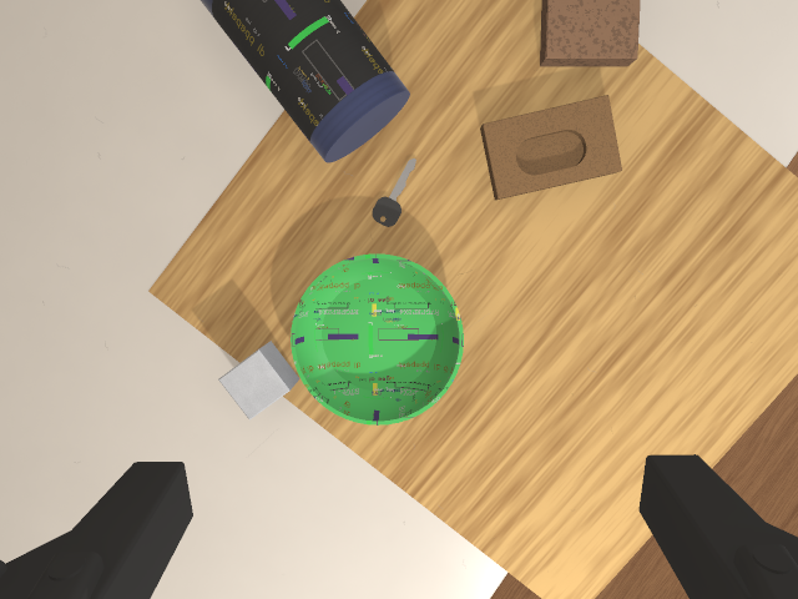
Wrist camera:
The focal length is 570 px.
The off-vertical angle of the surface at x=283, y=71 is 53 deg.
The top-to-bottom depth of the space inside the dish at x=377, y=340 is 1.0 in.
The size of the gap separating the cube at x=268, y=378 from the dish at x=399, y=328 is 0.3 in.
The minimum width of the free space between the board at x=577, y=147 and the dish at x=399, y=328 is 2.7 in.
